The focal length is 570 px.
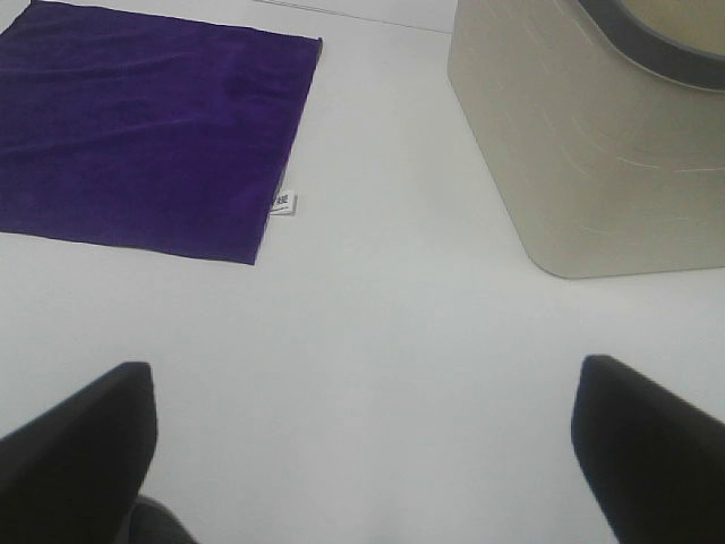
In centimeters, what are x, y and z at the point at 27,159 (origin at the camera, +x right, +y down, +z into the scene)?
(-27.6, -7.7, 47.1)

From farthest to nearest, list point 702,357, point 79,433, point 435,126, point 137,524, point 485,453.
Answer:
1. point 435,126
2. point 702,357
3. point 485,453
4. point 137,524
5. point 79,433

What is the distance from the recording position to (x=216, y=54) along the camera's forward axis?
57.7cm

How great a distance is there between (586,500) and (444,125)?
34.0 cm

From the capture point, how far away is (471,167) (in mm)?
508

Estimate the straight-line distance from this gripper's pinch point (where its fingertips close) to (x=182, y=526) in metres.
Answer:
0.244

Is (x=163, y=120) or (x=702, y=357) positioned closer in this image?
(x=702, y=357)

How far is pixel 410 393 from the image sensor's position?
37.1cm

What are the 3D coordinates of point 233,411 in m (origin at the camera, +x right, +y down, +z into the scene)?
(-0.080, 0.099, 0.353)

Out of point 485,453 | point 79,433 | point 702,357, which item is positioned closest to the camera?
point 79,433

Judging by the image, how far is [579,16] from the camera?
0.321 m

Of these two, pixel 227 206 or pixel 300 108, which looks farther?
pixel 300 108

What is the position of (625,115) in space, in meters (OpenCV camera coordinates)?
(0.143, -0.075, 0.311)

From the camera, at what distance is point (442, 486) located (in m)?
0.337

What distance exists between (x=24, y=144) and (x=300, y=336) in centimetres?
29.7

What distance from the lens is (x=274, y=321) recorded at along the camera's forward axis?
39.7 cm

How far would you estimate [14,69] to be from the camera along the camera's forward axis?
53.3cm

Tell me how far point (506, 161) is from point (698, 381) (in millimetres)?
209

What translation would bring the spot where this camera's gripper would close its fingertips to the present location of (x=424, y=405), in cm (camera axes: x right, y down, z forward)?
(4.0, 6.7, 24.6)

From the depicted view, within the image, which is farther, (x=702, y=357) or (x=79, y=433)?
(x=702, y=357)

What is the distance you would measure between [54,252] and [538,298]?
0.360 meters

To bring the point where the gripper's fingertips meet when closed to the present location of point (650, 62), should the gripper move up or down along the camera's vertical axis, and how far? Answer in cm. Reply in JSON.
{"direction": "up", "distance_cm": 12.4}

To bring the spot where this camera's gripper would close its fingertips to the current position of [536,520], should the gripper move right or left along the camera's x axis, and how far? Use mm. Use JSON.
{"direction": "right", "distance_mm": 100}

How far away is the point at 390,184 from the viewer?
1.601 ft

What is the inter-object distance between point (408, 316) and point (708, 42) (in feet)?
1.193

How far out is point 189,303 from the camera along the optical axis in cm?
40.1

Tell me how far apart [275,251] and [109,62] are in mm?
280
